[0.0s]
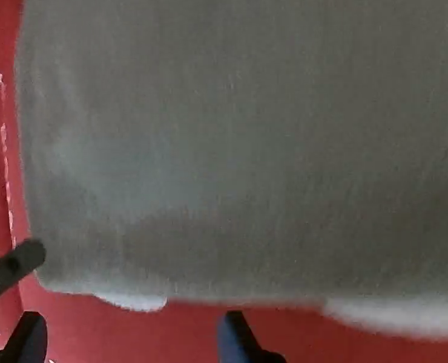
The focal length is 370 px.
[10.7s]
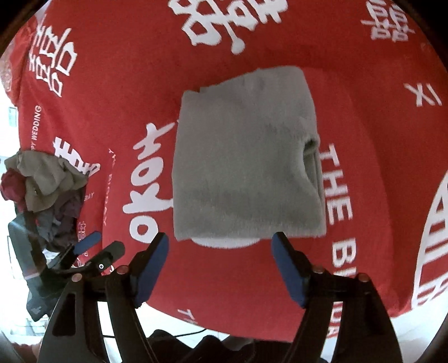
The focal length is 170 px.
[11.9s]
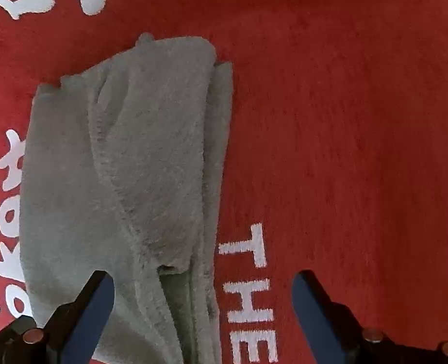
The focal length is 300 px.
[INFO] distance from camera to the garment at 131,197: 7 inches
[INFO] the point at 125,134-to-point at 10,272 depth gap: 7 inches
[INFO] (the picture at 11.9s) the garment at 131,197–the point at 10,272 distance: 14 inches
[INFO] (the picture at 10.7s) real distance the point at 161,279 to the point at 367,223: 14 inches
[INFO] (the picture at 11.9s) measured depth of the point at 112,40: 10 inches
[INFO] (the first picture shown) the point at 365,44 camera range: 4 inches
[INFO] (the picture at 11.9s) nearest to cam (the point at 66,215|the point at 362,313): the point at 362,313
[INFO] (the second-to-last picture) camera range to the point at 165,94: 13 inches
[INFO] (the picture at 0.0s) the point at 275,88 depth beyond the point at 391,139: 1 inch
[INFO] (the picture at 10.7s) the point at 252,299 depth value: 8 inches
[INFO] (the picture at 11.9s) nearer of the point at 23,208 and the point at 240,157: the point at 240,157
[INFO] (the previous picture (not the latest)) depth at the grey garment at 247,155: 8 inches
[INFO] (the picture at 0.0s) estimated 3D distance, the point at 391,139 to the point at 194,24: 3 inches
